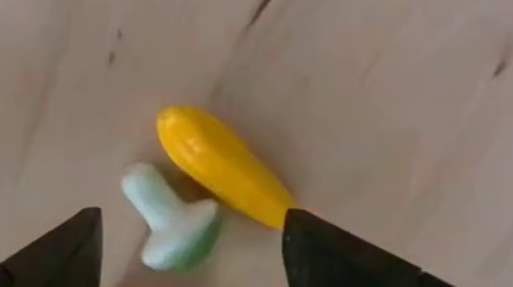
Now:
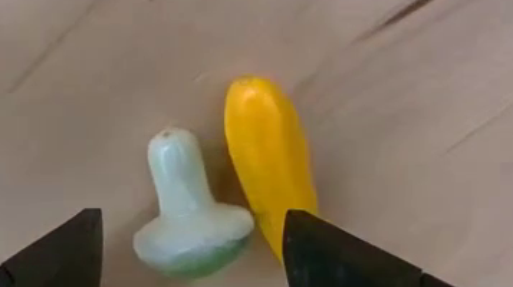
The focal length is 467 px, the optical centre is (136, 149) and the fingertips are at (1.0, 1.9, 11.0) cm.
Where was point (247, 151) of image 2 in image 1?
[187, 161]
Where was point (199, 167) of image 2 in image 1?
[162, 184]
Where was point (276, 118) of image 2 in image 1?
[194, 130]
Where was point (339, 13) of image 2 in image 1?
[210, 32]
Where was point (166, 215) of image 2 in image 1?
[156, 230]
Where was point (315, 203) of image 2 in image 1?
[271, 176]
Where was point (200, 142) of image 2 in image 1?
[155, 165]
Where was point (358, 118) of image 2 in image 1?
[271, 93]
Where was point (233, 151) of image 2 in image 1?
[179, 163]
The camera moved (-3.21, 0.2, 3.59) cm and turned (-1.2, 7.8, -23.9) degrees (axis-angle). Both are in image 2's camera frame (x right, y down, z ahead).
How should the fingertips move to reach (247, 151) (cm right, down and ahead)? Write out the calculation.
Match in image 1: (187, 161)
Lens distortion: small
With the camera's turn undone = (187, 161) rotated by (1.2, -7.8, 23.9) degrees = (118, 158)
Shift in x = 118 - 247 = -129 px
Pixels from centre = 118 - 136 = -18 px
Depth = (focal length × move right - pixels from centre × move ahead) / shift = (467 × (-3.21) - (-18) × 3.59) / (-129) = (-1499.07 - (-64.62)) / (-129) = -1434.45 / (-129) = 11.1 cm
Right of the camera = (x - centre x) × depth / focal length = (247 - 136) × 11.1 / 467 = 2.6 cm
Down from the camera = (y - centre y) × depth / focal length = (151 - 149) × 11.1 / 467 = 0.0 cm
Offset = (right, down, depth) - fingertips = (2.6, 0.0, 11.1) - (1.0, 1.9, 11.0) = (1.6, -1.9, 0.1) cm
Between the fingers? maybe
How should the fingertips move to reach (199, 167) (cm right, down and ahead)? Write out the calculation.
Match in image 1: (162, 184)
Lens distortion: small
With the camera's turn undone = (162, 184) rotated by (1.2, -7.8, 23.9) degrees = (86, 169)
Shift in x = 86 - 199 = -113 px
Pixels from centre = 86 - 136 = -50 px
Depth = (focal length × move right - pixels from centre × move ahead) / shift = (467 × (-3.21) - (-50) × 3.59) / (-113) = (-1499.07 - (-179.5)) / (-113) = -1319.57 / (-113) = 11.7 cm
Right of the camera = (x - centre x) × depth / focal length = (199 - 136) × 11.7 / 467 = 1.6 cm
Down from the camera = (y - centre y) × depth / focal length = (167 - 149) × 11.7 / 467 = 0.5 cm
Offset = (right, down, depth) - fingertips = (1.6, 0.5, 11.7) - (1.0, 1.9, 11.0) = (0.6, -1.4, 0.7) cm
Between the fingers? maybe
